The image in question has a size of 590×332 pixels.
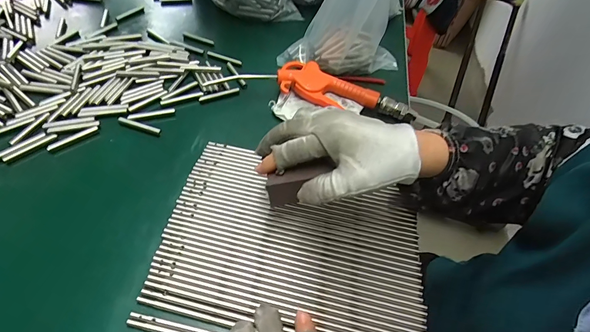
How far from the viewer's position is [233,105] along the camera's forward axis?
46.3 cm

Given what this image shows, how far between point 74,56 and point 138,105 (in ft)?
0.495

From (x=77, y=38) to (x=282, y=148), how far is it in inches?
17.71

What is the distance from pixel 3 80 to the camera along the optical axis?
0.432 m

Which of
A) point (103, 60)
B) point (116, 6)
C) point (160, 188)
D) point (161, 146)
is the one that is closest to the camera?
point (160, 188)

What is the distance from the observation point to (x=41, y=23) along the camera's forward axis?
21.35 inches

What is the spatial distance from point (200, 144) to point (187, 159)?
0.088ft

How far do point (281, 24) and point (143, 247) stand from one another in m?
0.475

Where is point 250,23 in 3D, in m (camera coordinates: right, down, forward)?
(-0.082, -0.255, 0.613)

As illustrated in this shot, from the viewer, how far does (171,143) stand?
0.406 metres

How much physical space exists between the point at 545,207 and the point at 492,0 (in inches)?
77.79

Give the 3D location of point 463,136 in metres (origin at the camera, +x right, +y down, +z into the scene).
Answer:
(0.141, -0.024, 0.295)

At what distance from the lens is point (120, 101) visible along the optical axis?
435 mm

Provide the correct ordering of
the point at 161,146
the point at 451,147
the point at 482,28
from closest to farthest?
the point at 451,147, the point at 161,146, the point at 482,28

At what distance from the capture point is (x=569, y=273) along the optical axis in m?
0.216

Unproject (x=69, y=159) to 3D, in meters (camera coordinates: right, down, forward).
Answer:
(-0.263, -0.007, 0.376)

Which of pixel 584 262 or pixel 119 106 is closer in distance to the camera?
pixel 584 262

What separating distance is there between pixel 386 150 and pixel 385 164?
0.48 inches

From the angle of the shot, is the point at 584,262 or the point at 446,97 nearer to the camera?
the point at 584,262

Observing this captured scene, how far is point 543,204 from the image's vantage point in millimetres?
263

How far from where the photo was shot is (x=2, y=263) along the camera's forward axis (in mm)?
303

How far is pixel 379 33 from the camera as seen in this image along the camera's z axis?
0.540 metres

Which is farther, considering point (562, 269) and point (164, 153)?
point (164, 153)
